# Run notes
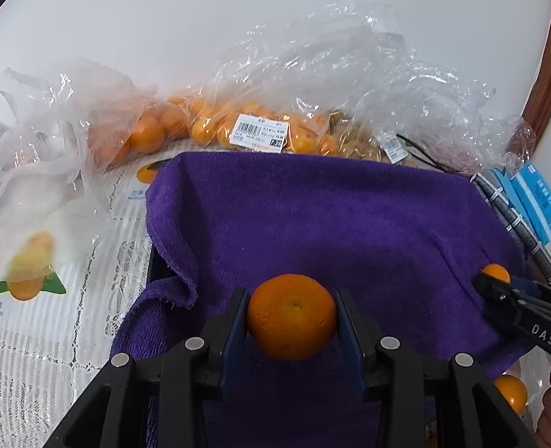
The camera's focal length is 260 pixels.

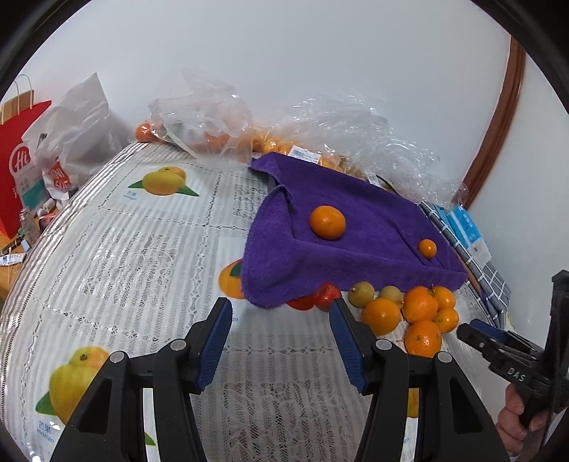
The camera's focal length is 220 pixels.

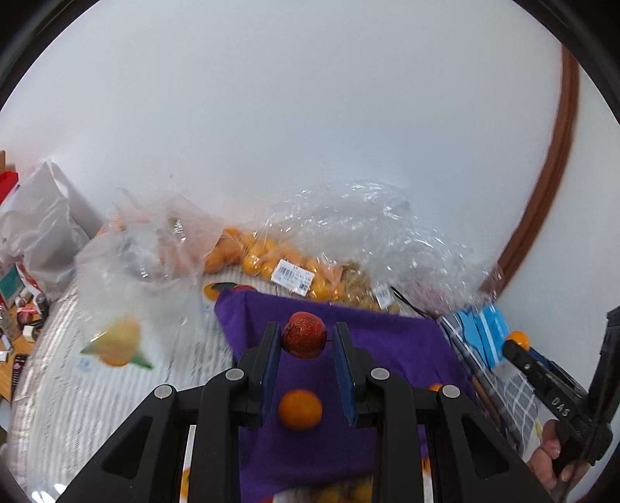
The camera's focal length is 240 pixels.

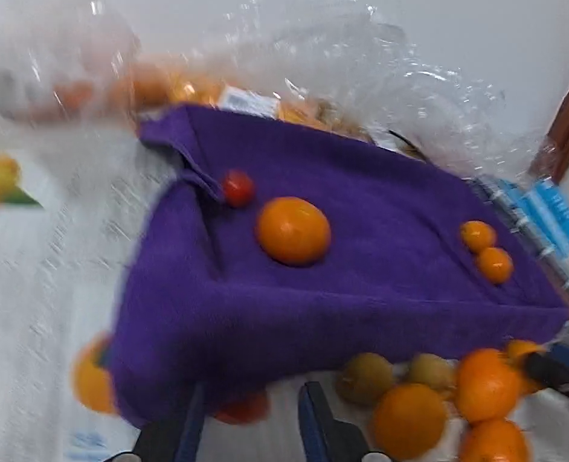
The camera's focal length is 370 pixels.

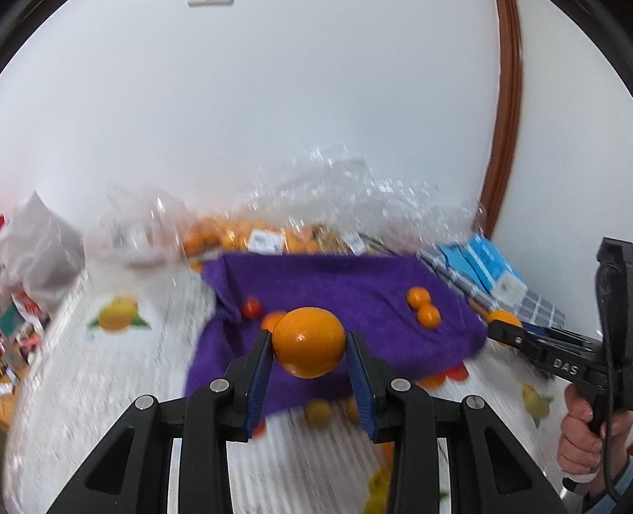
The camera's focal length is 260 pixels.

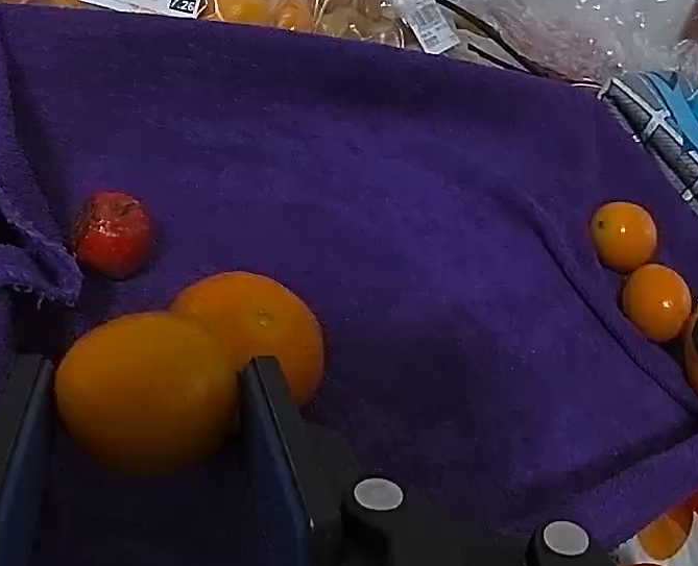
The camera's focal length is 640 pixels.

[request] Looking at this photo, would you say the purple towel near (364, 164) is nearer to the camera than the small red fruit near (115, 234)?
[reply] Nope.
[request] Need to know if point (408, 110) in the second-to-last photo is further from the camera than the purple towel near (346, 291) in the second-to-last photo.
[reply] Yep.
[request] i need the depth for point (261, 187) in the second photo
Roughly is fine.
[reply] 30 cm.
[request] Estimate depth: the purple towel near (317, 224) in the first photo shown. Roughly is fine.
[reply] 20 cm.
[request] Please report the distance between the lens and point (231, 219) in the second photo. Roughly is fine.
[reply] 22 cm.
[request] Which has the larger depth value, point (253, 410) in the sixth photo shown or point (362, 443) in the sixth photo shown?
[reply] Point (362, 443) in the sixth photo shown.
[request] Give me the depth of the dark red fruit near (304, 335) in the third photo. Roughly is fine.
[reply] 11 cm.
